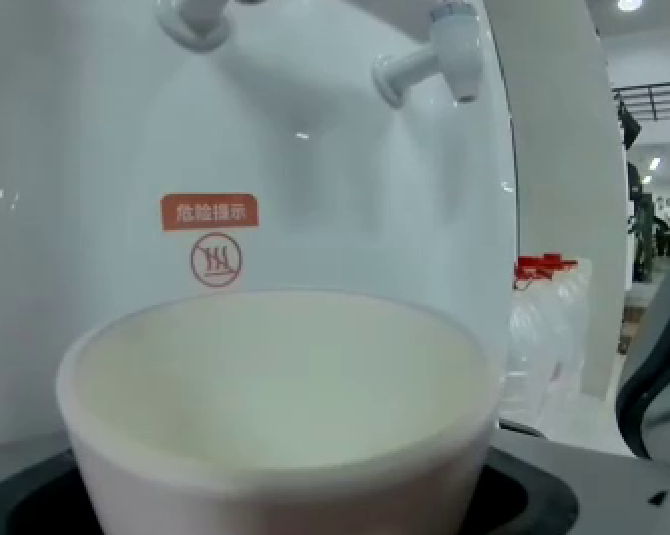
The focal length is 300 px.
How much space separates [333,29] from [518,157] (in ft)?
4.118

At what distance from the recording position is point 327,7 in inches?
4.79

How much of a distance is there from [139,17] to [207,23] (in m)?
0.040

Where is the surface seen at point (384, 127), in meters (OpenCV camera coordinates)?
(0.028, -0.076, 0.159)

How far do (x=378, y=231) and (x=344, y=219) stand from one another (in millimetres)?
18

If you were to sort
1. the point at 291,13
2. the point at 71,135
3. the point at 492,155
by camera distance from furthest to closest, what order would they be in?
1. the point at 492,155
2. the point at 291,13
3. the point at 71,135

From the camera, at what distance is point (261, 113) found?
0.132 metres

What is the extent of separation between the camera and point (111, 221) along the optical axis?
99 mm

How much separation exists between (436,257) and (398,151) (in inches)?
2.38

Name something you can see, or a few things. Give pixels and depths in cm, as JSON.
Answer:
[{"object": "round red sign", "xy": [215, 261], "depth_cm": 12.1}, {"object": "small red label", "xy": [211, 215], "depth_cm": 12.0}]

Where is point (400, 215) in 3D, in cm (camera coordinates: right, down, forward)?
(3.2, -2.5, 14.7)

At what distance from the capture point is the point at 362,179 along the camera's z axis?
144 millimetres

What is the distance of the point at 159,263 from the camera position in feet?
0.358

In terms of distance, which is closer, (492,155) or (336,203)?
(336,203)

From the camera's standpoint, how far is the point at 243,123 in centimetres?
12.7

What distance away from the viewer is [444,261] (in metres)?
0.171

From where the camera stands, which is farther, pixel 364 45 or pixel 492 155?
pixel 492 155

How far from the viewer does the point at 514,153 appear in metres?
1.133
